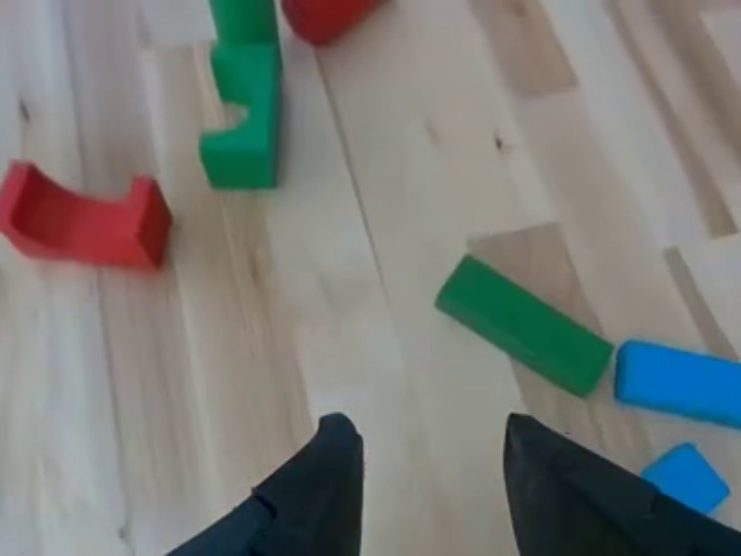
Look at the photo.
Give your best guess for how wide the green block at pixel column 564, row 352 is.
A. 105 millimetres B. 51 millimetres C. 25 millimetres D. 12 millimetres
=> C. 25 millimetres
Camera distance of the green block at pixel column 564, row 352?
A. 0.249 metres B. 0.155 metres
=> A. 0.249 metres
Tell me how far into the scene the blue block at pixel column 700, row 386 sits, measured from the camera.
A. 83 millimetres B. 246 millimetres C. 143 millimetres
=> B. 246 millimetres
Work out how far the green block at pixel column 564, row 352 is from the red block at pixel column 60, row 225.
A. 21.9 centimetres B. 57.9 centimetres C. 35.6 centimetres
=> A. 21.9 centimetres
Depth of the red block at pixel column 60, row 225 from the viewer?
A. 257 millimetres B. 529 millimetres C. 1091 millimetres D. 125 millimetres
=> A. 257 millimetres
